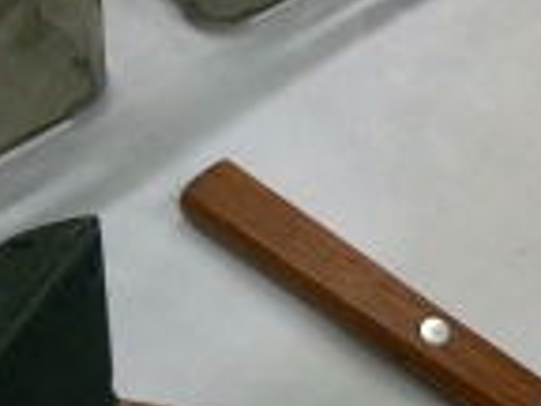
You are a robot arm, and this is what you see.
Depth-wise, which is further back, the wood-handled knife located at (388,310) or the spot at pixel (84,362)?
wood-handled knife located at (388,310)
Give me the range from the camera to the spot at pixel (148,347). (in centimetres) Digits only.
16.7
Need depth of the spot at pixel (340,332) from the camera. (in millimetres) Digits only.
173
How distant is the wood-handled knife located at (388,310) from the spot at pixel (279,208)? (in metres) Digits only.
0.033
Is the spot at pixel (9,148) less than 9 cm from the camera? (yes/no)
no
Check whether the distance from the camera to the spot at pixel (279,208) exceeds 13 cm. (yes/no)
yes
